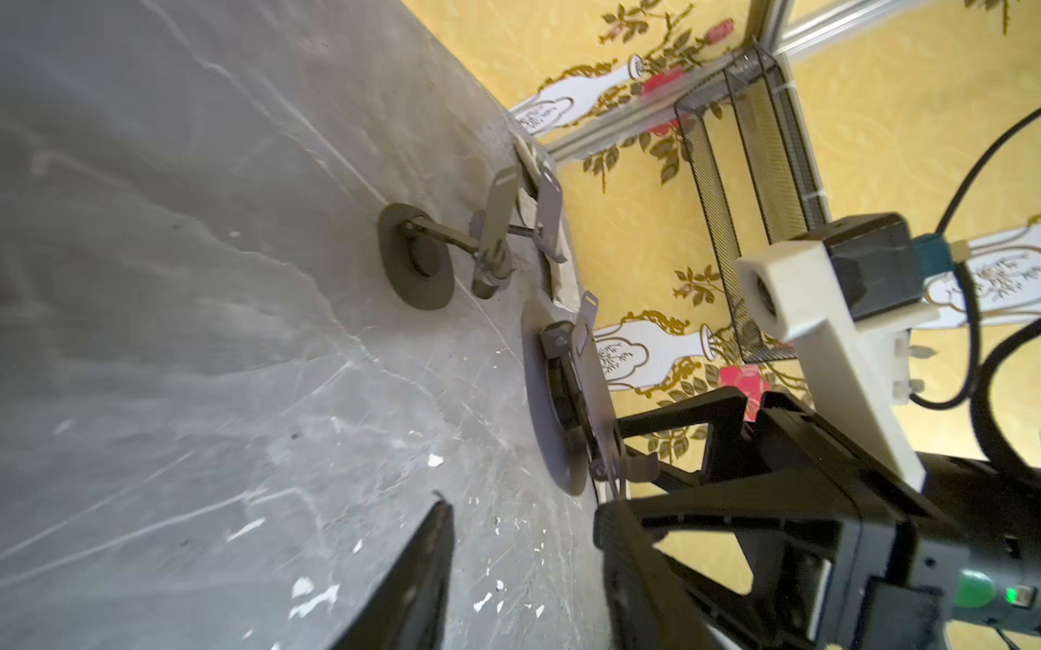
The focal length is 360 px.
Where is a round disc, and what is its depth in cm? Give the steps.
Pixel: (424, 290)
Opposite edges: (401, 204), (429, 309)
Span in the image = √((429 - 401)² + (309 - 204)²) = 109 px
Real span ≈ 8.1 cm
Distance = focal length × real span / span in the image = 360 × 8.1 / 109 = 26.8 cm
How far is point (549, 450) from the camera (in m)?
0.424
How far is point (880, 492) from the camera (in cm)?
12.5
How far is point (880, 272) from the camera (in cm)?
12.8
